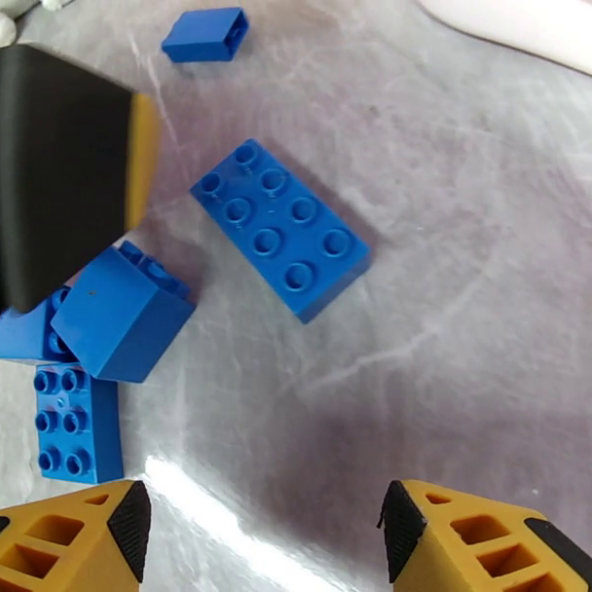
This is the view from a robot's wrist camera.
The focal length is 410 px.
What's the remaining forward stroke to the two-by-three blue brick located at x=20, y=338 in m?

0.060

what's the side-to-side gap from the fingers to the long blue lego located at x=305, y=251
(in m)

right by 0.012

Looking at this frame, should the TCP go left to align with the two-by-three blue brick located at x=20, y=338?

Yep

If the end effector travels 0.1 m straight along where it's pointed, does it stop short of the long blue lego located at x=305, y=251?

Nope

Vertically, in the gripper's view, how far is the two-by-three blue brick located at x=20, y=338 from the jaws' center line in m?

up by 0.006

